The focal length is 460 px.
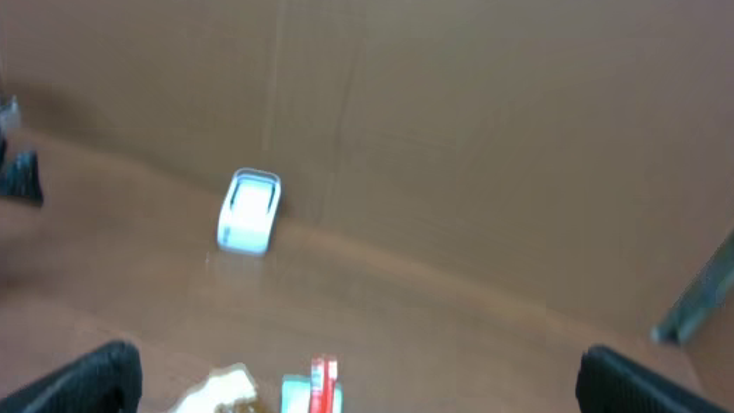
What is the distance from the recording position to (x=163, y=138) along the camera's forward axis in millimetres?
944

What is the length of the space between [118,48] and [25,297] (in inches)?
19.82

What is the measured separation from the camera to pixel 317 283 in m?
0.778

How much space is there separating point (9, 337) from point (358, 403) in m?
0.454

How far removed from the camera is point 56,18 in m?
0.893

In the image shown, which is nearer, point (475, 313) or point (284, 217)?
point (475, 313)

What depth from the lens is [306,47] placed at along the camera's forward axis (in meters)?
0.765

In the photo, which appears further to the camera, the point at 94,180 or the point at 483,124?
the point at 94,180

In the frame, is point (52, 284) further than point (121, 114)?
No

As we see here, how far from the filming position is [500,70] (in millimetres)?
694

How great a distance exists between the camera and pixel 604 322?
83.2 cm

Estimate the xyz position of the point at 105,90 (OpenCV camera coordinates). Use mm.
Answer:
(-545, -242, 935)

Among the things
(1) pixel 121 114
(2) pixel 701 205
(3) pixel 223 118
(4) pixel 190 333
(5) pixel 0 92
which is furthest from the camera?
(5) pixel 0 92

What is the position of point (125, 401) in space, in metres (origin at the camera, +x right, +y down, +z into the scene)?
(-0.048, 0.038, 0.089)

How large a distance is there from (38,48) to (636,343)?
1.309 m

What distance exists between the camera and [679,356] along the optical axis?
80.6 cm

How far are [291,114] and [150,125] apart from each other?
33.1cm

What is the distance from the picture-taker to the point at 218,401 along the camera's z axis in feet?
1.827

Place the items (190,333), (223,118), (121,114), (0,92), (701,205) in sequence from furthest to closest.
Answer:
(0,92), (121,114), (223,118), (701,205), (190,333)

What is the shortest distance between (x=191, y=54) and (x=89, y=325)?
1.640 ft

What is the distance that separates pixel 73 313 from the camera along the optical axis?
0.623 metres

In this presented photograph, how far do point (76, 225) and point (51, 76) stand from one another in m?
0.407

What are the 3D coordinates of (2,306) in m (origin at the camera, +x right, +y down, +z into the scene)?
(-0.494, 0.136, 0.608)
